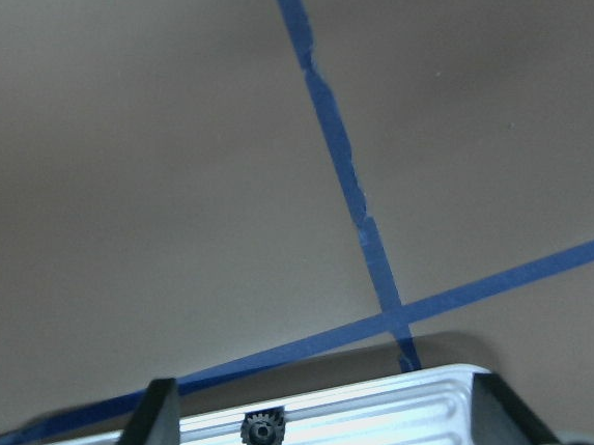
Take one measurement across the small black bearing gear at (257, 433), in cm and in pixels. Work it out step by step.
Physical span ≈ 2.0 cm
Endpoints: (242, 436), (284, 429)
Apparent span = √((284 - 242)² + (436 - 429)²) = 43 px
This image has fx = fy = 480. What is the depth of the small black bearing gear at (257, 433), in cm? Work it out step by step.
Depth = focal length · physical span / apparent span = 480 · 2.0 / 43 = 22.3 cm
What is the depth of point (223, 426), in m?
0.243
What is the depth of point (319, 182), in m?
0.223
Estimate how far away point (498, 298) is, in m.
0.232
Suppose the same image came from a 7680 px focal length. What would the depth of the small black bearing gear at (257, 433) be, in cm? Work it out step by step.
Depth = focal length · physical span / apparent span = 7680 · 2.0 / 43 = 357.2 cm
